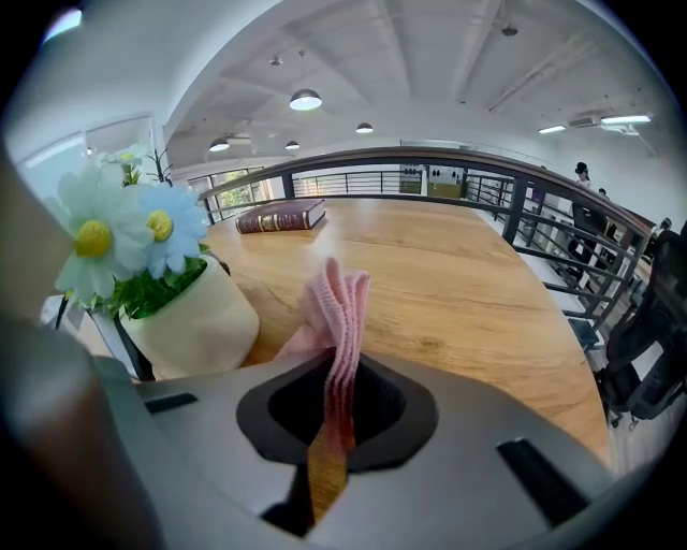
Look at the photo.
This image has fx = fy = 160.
depth at the dark red book seen at 282,218: 0.369 metres
depth to point 247,259: 0.281 metres
point 261,362 vs point 411,188 closest: point 261,362
farther of point 418,315 and point 276,269: point 276,269
point 332,415 range from camera: 0.086 metres
lens-to-point 334,371 distance: 0.088 metres
